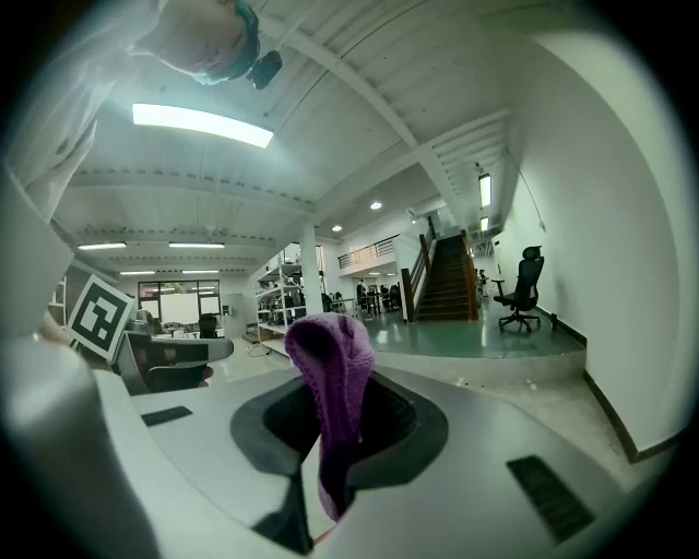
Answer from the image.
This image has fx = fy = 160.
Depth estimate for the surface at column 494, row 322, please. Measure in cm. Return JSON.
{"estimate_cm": 215.8}
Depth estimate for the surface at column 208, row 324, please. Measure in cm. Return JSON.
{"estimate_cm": 366.9}
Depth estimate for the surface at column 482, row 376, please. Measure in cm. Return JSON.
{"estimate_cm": 121.5}
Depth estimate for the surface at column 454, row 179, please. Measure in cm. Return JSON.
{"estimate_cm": 232.5}
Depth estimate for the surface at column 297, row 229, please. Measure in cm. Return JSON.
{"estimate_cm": 332.6}
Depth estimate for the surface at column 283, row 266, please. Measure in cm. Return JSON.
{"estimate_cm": 306.5}
